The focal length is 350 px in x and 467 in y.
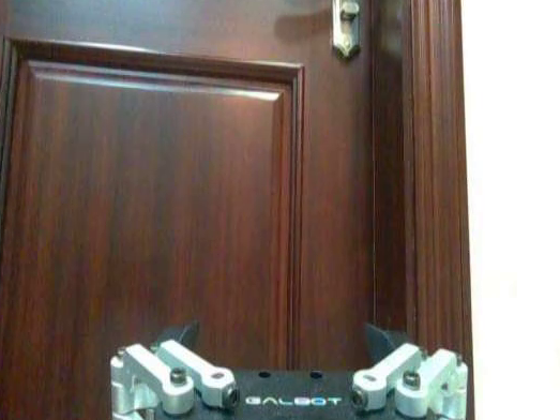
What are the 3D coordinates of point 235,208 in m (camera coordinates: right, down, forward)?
(-0.068, -0.002, 0.525)

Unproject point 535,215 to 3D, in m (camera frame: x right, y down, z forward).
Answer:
(0.349, 0.006, 0.487)

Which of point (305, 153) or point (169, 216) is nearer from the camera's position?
point (169, 216)

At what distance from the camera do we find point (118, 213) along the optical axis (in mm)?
496

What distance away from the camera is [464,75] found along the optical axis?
49.1 centimetres

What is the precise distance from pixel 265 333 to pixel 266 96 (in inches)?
10.78

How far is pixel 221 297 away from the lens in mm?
509

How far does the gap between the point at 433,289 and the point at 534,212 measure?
18.1cm

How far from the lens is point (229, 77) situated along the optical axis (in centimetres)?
54.2

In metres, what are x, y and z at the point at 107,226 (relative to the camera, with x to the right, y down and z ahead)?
(-0.249, 0.018, 0.492)

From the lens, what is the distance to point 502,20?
50.9 centimetres

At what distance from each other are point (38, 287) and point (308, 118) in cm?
43.7

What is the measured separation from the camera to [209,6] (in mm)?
548

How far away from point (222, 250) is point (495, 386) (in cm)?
38.7

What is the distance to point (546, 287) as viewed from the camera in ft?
1.57

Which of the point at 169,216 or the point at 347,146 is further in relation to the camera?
the point at 347,146

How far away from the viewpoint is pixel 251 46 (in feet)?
1.81

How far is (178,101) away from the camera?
526 mm

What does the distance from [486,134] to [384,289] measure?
0.692 ft

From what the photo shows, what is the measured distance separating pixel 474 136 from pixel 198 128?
0.39 metres

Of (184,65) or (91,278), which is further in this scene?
(184,65)
